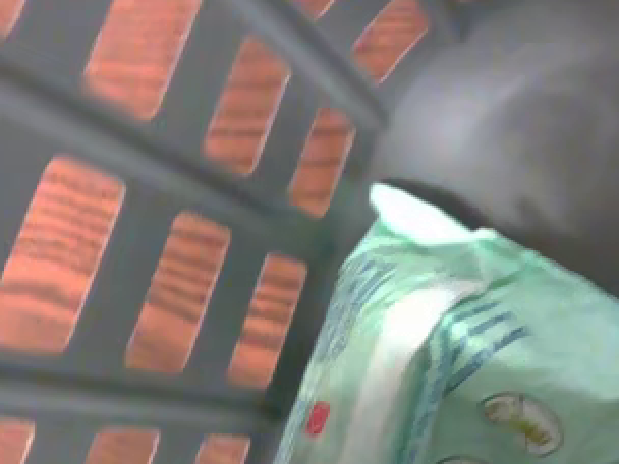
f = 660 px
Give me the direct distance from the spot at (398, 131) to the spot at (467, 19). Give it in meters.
0.027 m
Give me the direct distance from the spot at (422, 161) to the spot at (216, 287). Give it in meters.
0.054 m
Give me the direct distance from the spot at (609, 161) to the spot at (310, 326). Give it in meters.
0.069 m
